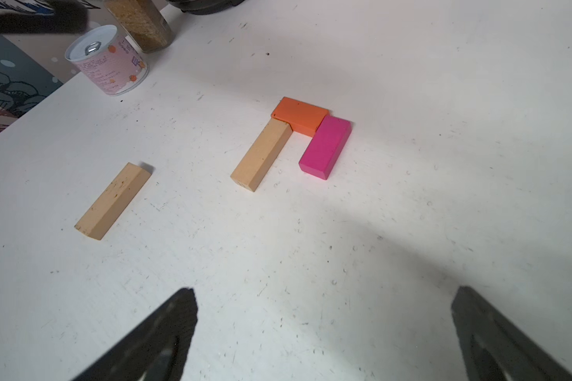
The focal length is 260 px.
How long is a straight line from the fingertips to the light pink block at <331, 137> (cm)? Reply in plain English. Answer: The light pink block at <331, 137> lies roughly 17.5cm from the fingertips.
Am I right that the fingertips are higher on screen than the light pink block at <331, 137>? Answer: No.
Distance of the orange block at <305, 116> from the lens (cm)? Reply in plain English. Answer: The distance from the camera to the orange block at <305, 116> is 28.0cm.
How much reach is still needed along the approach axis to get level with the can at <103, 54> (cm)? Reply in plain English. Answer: Looking down the gripper's axis, the fingertips are behind the can at <103, 54> by 30.6cm.
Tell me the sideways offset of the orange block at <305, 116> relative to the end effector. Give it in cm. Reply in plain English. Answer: With respect to the gripper tips, the lateral displacement of the orange block at <305, 116> is 2.3cm to the left.
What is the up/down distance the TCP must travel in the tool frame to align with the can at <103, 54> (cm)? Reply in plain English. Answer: In the gripper frame, the can at <103, 54>'s up/down displacement from the approach line is 3.9cm up.
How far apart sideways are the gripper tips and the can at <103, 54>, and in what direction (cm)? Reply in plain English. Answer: Lining my fingers up with the can at <103, 54> takes a sideways move of 30.3cm to the left.
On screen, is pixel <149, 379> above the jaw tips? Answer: No.
